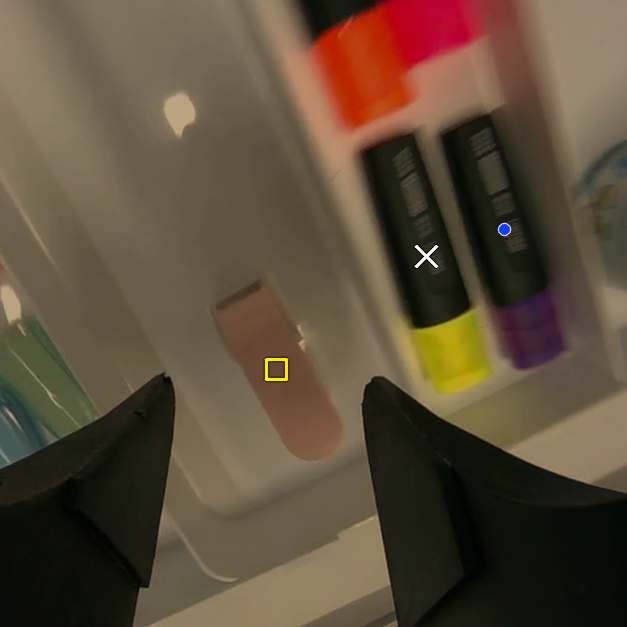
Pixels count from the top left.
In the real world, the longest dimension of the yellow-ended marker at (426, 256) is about 4.2 inches.
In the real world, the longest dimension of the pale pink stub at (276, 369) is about 2.6 inches.
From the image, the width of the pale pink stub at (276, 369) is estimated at 0.8 inches.
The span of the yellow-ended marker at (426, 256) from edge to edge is 0.9 inches.
